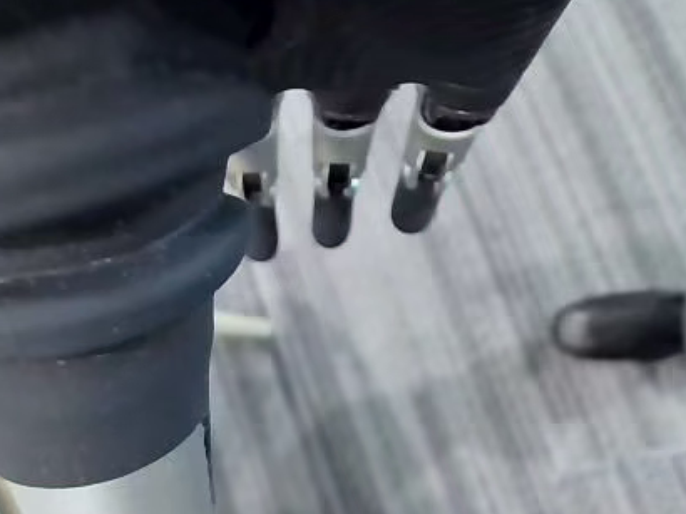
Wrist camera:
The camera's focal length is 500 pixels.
quick check: the grey floor at (492, 390) or the point at (325, 193) closer to cam?
point at (325, 193)
quick check: the point at (375, 310) or the point at (521, 56) closer to cam?
point at (521, 56)
quick check: the point at (350, 352) or the point at (117, 456) closer to cam?
point at (117, 456)
If I drew a straight line from the point at (117, 456) to the grey floor at (492, 390), how long would it be (cm)? Leave out the unit.
58.2
the depth at the point at (342, 503) (cm)? Leave out the unit.
62.0
